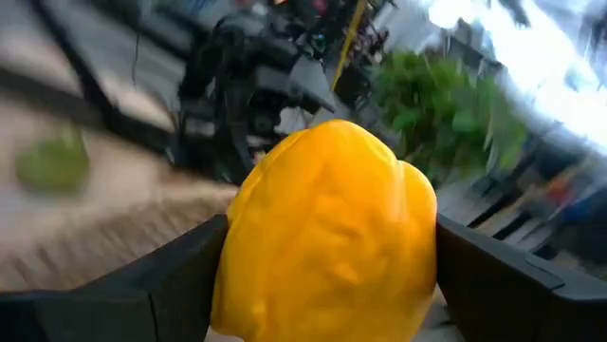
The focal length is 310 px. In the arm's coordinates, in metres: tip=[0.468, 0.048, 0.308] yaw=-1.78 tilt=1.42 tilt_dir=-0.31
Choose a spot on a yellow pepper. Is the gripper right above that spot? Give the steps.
Yellow pepper: pixel (327, 233)
Spot straight below the gripper: (331, 225)
Error right in the picture ≈ -0.011 m
Error up in the picture ≈ -0.020 m
Picture right, in the arm's axes = (cos(yaw), sin(yaw)) = (cos(-1.78), sin(-1.78)) = (-0.208, -0.978)
Picture up, in the arm's axes = (-sin(yaw), cos(yaw)) = (0.978, -0.208)
Move = error right × picture right + error up × picture up = -0.011 × (-0.208, -0.978) + (-0.020) × (0.978, -0.208) = (-0.017, 0.015) m
Target = tip + move = (0.468, 0.048) + (-0.017, 0.015) = (0.451, 0.063) m
Distance to move = √((-0.017)² + 0.015²) = 0.023 m
Lined up (within 0.02 m)? 0.023 ≥ 0.02, so no
